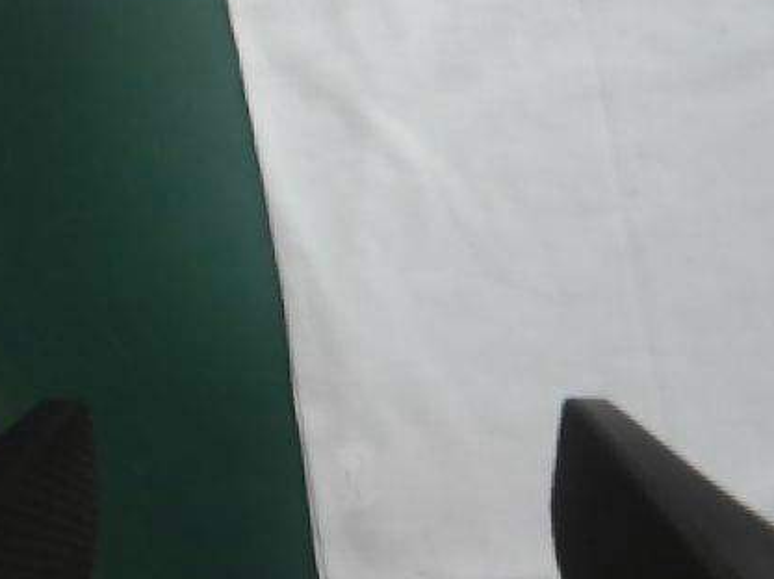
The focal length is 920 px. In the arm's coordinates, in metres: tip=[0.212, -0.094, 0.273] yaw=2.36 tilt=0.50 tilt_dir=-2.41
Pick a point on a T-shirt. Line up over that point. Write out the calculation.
T-shirt: pixel (572, 158)
Spot straight below the gripper: (309, 391)
Error right in the picture ~ 0.096 m
Error up in the picture ~ 0.080 m
Picture right, in the arm's axes = (cos(yaw), sin(yaw)) = (cos(2.36), sin(2.36)) = (-0.710, 0.704)
Picture up, in the arm's axes = (-sin(yaw), cos(yaw)) = (-0.704, -0.710)
Move = error right * picture right + error up * picture up = 0.096 * (-0.710, 0.704) + 0.080 * (-0.704, -0.710) = (-0.124, 0.011) m
New position = tip + move = (0.212, -0.094) + (-0.124, 0.011) = (0.088, -0.083) m
Distance to move = sqrt((-0.124)**2 + 0.011**2) = 0.124 m
Lined up before the move (within 0.02 m)? 0.124 >= 0.02, so no
